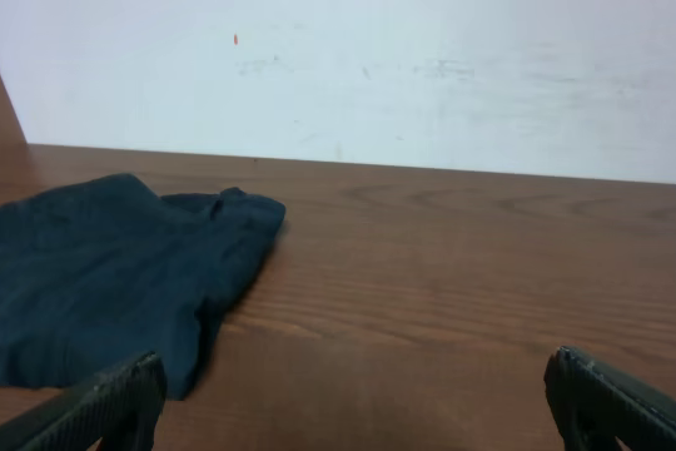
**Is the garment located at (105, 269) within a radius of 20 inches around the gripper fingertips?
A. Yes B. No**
A. Yes

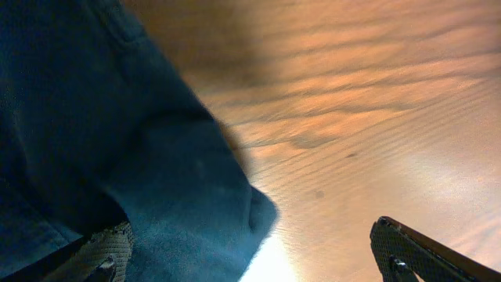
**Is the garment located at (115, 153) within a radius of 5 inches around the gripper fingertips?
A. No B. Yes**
B. Yes

